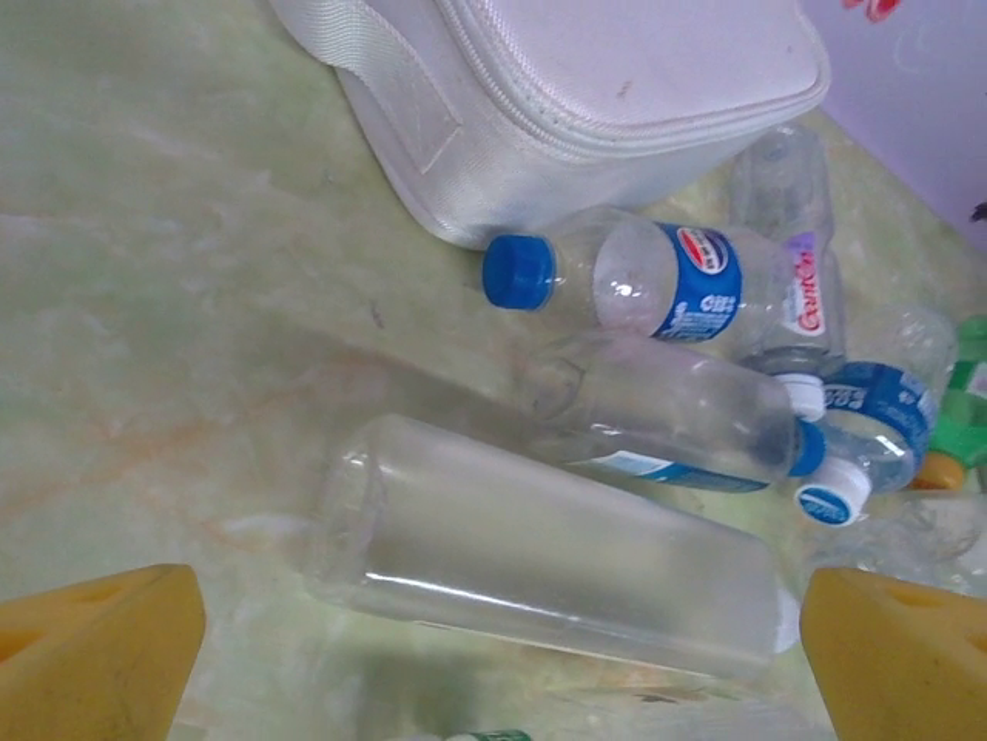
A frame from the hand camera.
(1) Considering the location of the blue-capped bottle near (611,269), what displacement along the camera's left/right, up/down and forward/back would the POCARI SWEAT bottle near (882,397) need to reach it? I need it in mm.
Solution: 155 millimetres to the left / 56 millimetres up / 64 millimetres back
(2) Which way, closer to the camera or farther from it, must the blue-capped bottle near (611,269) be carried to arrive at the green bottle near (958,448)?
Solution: farther
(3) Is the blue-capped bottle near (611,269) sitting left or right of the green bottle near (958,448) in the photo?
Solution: left
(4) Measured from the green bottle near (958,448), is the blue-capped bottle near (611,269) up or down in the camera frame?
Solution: up
